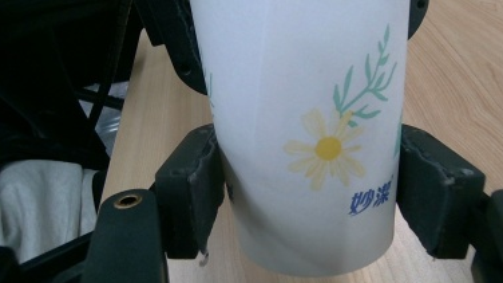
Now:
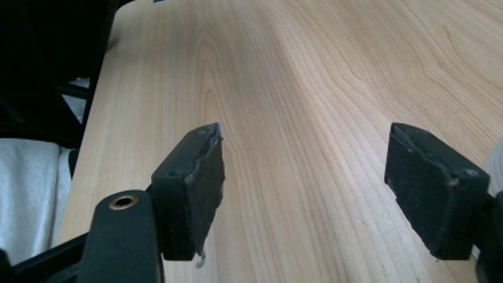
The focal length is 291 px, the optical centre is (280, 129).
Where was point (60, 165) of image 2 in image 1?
[84, 191]
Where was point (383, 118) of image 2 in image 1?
hidden
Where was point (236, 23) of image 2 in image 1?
hidden
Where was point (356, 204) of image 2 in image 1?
[401, 265]
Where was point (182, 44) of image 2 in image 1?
hidden
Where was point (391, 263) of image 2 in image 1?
out of view
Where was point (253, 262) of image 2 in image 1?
out of view
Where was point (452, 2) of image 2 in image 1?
[495, 36]
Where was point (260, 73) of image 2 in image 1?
hidden
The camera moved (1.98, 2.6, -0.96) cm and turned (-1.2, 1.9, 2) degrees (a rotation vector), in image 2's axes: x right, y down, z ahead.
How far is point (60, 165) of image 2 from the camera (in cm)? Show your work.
Same point in image 1: (84, 191)
Lens distortion: small
Without the rotation = (84, 191) rotated by (1.2, -1.9, -2) degrees = (73, 193)
Shift in y = 193 - 165 = 28 px
Pixels from centre = 193 - 129 = 64 px
Depth = (focal length * move down - pixels from centre * move ahead) / shift = (291 * 2.6 - 64 * (-0.96)) / 28 = (756.6 - (-61.44)) / 28 = 818.04 / 28 = 29.2 cm
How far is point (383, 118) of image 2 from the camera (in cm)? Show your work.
Same point in image 1: hidden, so can't triangulate
Estimated depth: about 21.5 cm
